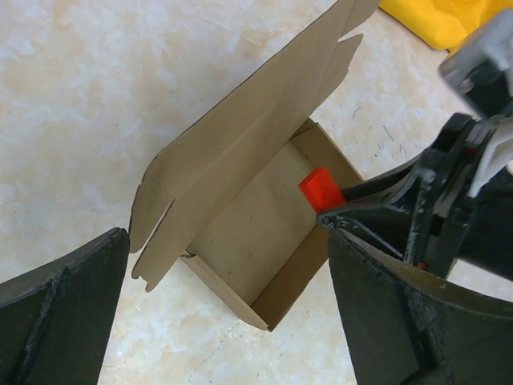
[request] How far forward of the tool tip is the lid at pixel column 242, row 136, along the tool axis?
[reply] Looks like 86 millimeters.
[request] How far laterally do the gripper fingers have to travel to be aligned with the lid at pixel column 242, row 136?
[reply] Estimate: 10 millimeters to the right.
